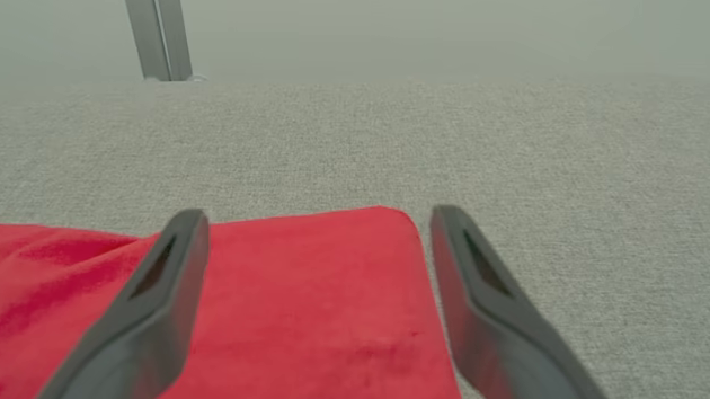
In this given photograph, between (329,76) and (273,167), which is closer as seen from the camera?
(273,167)

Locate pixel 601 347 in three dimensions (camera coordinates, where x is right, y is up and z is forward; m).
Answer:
(0.097, -0.058, 0.231)

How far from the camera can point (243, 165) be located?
12.90 inches

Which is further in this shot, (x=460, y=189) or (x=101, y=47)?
(x=101, y=47)

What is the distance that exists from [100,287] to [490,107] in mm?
296

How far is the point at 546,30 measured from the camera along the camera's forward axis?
31.08 inches

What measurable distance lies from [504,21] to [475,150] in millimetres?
496

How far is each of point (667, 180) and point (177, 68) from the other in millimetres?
645

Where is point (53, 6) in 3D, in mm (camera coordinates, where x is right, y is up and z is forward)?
(-412, 265, 711)

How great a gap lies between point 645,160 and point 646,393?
0.173 metres

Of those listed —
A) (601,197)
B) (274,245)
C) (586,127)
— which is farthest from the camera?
(586,127)

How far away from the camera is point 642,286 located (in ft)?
0.848

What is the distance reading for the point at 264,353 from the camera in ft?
0.623

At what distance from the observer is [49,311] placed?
19.3 cm

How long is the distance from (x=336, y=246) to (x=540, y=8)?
654 mm

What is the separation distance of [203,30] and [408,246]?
61.8cm

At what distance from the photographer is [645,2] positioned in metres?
0.777

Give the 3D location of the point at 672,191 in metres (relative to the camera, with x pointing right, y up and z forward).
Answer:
(0.172, 0.005, 0.320)

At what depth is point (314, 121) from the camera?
38.2 cm

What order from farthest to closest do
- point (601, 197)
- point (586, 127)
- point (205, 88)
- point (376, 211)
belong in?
point (205, 88)
point (586, 127)
point (601, 197)
point (376, 211)

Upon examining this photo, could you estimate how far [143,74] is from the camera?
0.779m

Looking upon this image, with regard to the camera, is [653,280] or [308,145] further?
[308,145]

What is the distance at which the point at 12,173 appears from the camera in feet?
1.046
